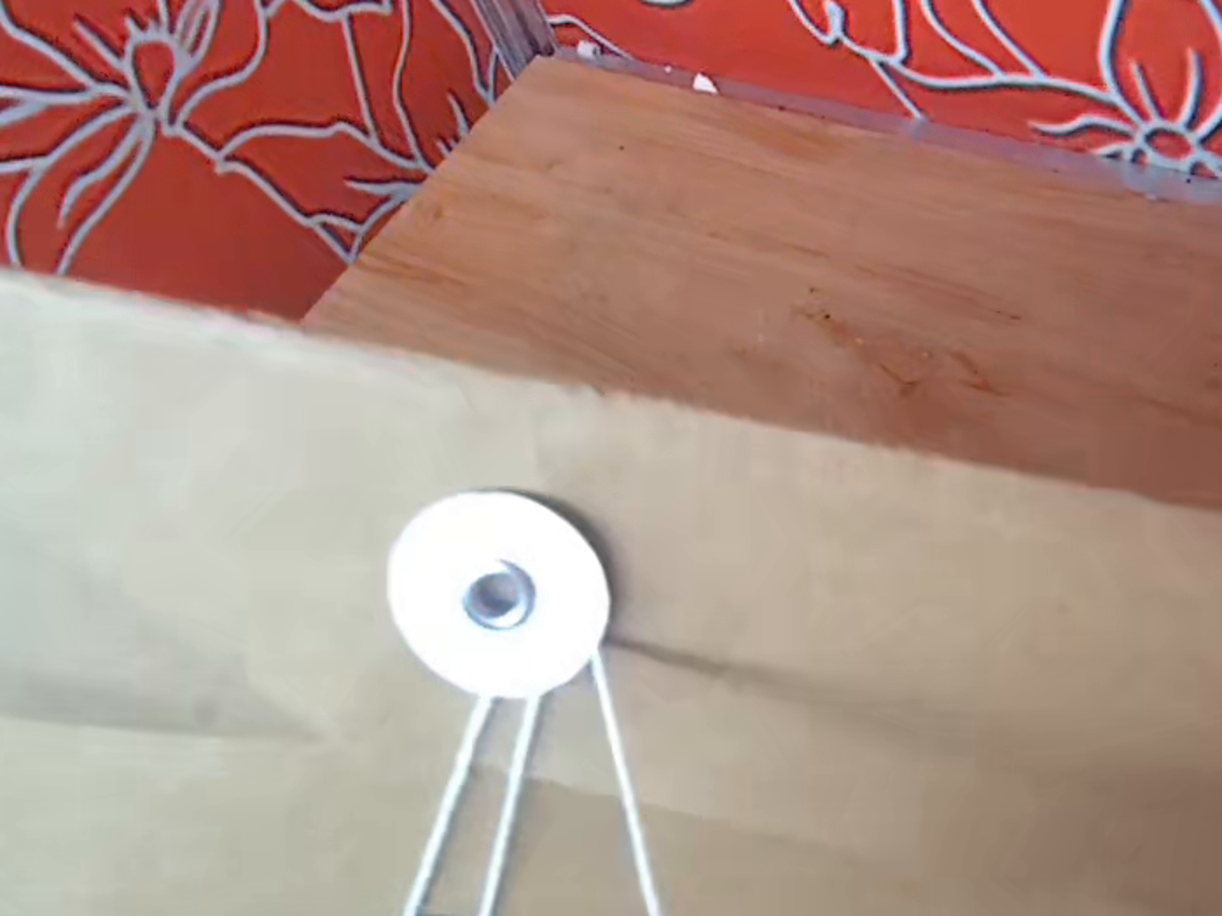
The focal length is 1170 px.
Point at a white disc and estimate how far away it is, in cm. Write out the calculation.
Location: (500, 589)
Opposite edges: (387, 595), (609, 595)
Apparent span = 609 − 387 = 222 px
Physical span ≈ 2.4 cm
Depth = focal length × physical span ÷ apparent span = 1170 × 2.4 ÷ 222 = 12.6 cm
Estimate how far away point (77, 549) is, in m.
0.130
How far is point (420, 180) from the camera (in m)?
0.901
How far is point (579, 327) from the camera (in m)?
0.705
